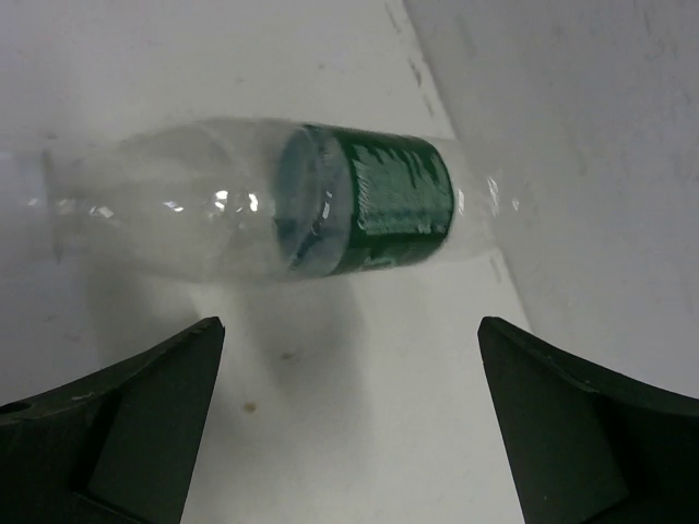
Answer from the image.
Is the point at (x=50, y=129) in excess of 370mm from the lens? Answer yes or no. no
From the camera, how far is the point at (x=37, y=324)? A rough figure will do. Close to 14cm.
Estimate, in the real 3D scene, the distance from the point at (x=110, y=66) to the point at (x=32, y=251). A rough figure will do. Roughly 8cm in a straight line.
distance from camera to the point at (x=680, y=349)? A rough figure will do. It's roughly 24cm from the lens.
